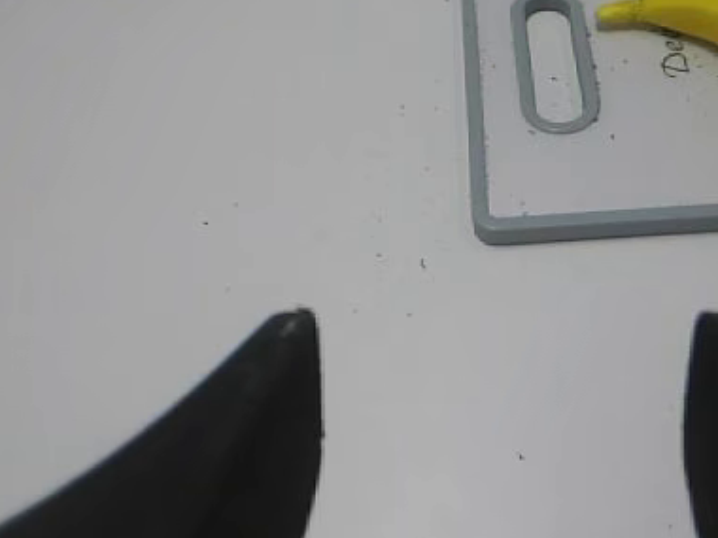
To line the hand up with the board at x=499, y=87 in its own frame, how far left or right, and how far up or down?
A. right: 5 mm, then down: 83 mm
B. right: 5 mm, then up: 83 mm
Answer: A. right: 5 mm, then down: 83 mm
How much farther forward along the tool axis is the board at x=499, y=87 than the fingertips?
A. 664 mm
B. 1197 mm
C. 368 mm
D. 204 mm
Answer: C. 368 mm
